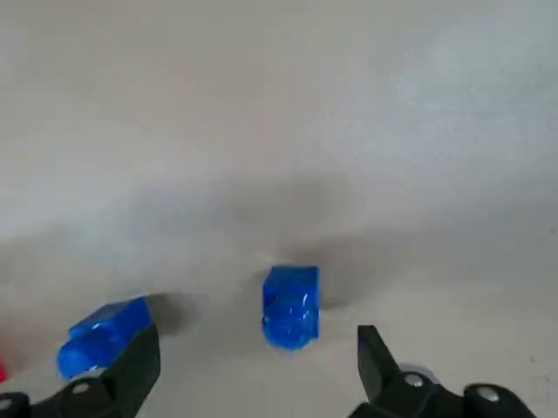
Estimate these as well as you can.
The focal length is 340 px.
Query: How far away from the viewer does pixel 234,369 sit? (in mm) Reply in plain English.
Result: The z-distance from the camera to pixel 234,369 is 240 mm.
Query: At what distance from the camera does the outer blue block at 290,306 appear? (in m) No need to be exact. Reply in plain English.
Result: The z-distance from the camera to the outer blue block at 290,306 is 0.18 m.
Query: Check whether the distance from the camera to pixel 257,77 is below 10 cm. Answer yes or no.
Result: no
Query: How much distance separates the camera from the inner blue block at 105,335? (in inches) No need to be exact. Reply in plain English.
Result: The estimated depth of the inner blue block at 105,335 from the camera is 8 in.
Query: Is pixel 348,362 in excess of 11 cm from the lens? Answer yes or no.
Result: yes
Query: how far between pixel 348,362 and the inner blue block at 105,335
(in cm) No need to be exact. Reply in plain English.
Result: The actual distance between pixel 348,362 and the inner blue block at 105,335 is close to 16 cm.
